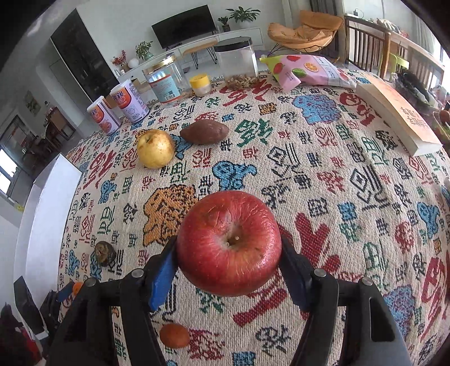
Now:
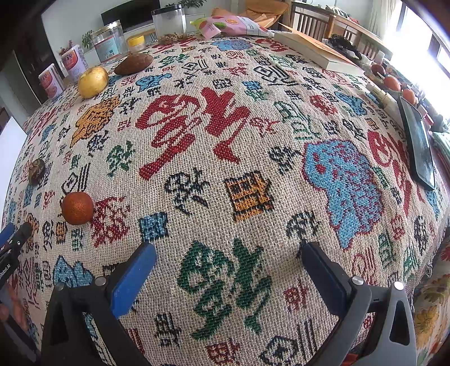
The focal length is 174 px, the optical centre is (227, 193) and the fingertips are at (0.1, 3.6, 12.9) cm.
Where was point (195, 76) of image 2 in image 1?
[287, 189]
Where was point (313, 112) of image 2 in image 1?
[393, 253]
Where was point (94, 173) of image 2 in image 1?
[184, 300]
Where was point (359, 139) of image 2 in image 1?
[418, 279]
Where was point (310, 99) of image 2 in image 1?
[395, 230]
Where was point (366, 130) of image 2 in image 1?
[429, 260]
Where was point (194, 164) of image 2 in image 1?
[282, 322]
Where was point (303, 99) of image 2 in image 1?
[389, 233]
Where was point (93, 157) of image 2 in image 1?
[178, 279]
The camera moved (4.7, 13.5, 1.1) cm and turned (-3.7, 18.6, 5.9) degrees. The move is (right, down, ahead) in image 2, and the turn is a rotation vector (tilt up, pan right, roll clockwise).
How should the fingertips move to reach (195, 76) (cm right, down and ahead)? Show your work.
Match in image 1: (287, 189)
Lens distortion: too large to triangulate
Depth ≈ 19.0 cm
Right of the camera ≈ -4.4 cm
Down from the camera ≈ -15.7 cm
Offset = (right, down, depth) − fingertips = (-4.4, -15.7, 19.0) − (0.1, 3.6, 12.9) = (-4.5, -19.3, 6.1) cm
If I closed now, would that point be between the fingertips? no
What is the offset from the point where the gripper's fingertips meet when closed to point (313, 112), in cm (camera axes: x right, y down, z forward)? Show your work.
Match in image 1: (393, 253)
Lens distortion: too large to triangulate
Depth ≈ 16.7 cm
Right of the camera ≈ 9.9 cm
Down from the camera ≈ -9.4 cm
Offset = (right, down, depth) − fingertips = (9.9, -9.4, 16.7) − (0.1, 3.6, 12.9) = (9.8, -13.0, 3.8) cm
If I closed now, would that point be between the fingertips? no
